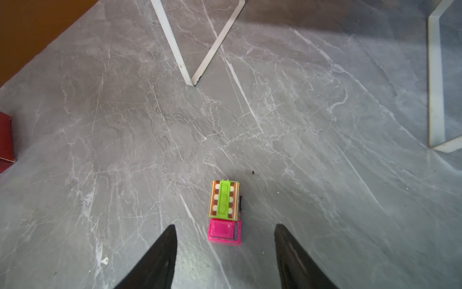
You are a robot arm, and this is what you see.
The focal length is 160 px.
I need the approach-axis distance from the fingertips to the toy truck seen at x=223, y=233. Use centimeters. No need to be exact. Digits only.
2
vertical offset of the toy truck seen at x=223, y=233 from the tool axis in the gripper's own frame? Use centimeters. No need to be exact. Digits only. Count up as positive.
-3
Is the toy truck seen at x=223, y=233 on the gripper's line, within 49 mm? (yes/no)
yes
